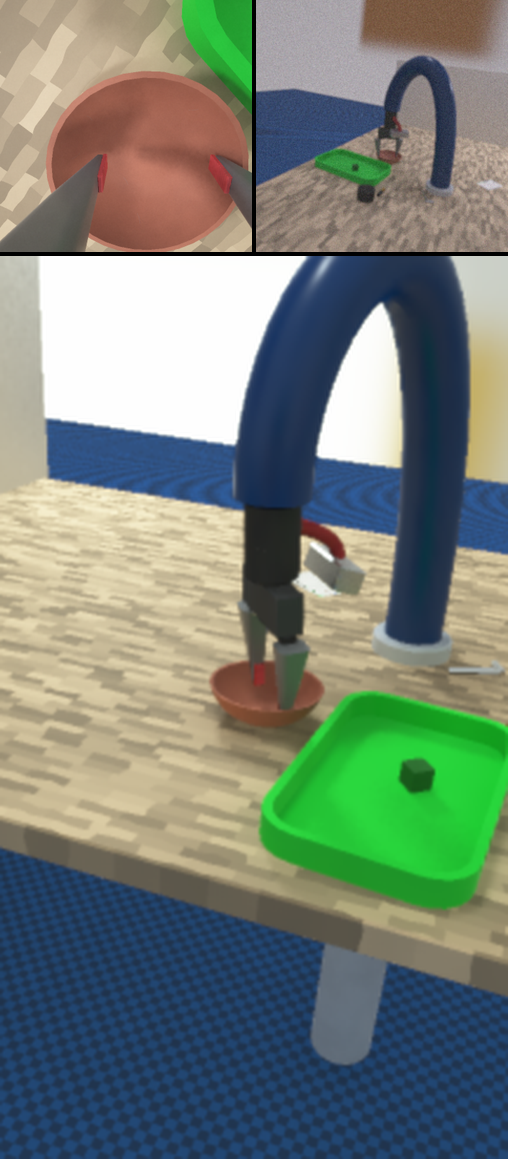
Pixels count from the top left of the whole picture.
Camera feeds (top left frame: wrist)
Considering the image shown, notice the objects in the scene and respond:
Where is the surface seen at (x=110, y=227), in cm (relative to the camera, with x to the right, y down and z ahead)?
(-1.0, 6.5, 12.5)

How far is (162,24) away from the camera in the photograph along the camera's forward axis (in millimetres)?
113

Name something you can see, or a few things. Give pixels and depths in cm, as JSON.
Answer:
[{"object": "bowl", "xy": [149, 158], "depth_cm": 13.3}]

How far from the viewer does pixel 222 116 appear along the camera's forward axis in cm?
9.8

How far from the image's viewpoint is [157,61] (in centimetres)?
11.9

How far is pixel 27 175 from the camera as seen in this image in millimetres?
144

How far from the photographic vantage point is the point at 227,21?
0.11m

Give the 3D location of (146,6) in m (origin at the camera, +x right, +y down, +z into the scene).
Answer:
(0.012, -0.068, 0.111)

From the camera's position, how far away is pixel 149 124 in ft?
0.41

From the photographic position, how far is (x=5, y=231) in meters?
0.16

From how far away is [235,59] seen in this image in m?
0.09
